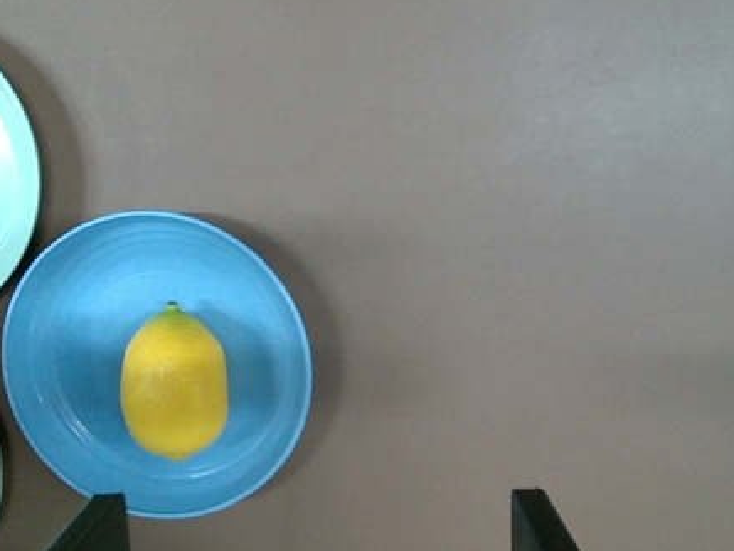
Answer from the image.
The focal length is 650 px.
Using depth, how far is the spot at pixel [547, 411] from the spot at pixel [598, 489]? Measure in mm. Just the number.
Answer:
61
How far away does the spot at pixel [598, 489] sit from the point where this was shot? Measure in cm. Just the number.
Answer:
41.9
